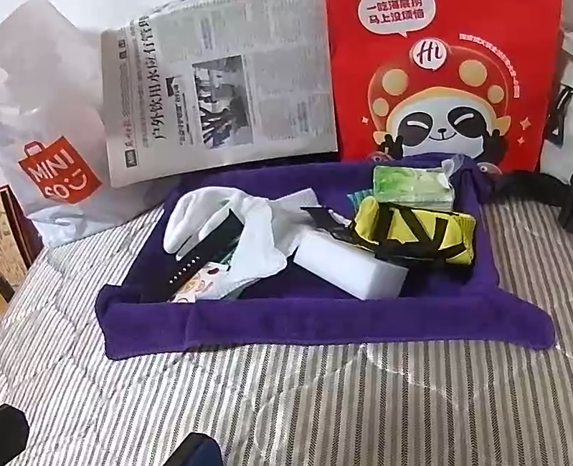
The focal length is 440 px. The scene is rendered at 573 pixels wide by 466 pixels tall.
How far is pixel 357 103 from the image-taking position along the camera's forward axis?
454 millimetres

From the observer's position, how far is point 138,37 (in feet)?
1.51

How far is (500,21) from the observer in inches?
14.06

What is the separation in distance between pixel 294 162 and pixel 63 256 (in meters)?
0.33

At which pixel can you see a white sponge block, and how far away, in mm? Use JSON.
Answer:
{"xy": [346, 257], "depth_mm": 334}

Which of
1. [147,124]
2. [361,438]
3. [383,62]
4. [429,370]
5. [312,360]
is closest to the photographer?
[361,438]

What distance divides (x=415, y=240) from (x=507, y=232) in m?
0.12

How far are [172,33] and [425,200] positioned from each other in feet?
1.09

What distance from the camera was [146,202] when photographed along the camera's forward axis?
566 mm

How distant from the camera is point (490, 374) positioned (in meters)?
0.28

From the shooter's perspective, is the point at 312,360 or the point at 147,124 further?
the point at 147,124

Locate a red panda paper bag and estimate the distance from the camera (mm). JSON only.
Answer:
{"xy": [444, 50], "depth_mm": 393}

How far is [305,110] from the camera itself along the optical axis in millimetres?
470

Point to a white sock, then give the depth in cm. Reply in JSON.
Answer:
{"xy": [199, 212], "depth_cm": 45.3}

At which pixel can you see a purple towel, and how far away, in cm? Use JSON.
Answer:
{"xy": [330, 327], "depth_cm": 33.0}

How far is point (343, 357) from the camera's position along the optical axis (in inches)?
12.87

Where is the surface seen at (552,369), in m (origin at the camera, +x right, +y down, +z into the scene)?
(0.194, 0.098, 0.271)

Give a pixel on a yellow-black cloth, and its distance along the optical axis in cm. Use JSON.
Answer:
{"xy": [415, 231], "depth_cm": 35.8}

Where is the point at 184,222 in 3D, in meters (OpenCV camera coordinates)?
(-0.105, -0.013, 0.447)

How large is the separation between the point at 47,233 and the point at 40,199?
0.07 m

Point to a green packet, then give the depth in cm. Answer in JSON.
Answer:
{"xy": [412, 187], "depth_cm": 39.4}

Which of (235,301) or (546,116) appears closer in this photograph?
(235,301)

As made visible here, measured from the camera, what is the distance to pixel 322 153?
0.51m
